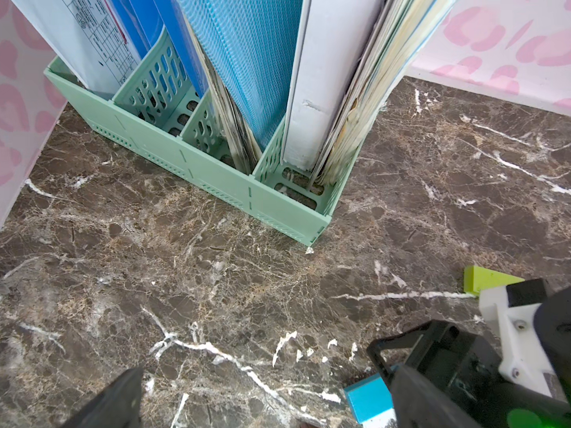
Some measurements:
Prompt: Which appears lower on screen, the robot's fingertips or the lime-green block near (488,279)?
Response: the robot's fingertips

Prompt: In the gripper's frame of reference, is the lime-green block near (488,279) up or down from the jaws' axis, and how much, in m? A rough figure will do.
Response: down 0.09

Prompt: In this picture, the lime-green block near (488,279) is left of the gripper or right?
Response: right

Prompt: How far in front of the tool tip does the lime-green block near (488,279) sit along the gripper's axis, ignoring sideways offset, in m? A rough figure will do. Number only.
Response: 0.19

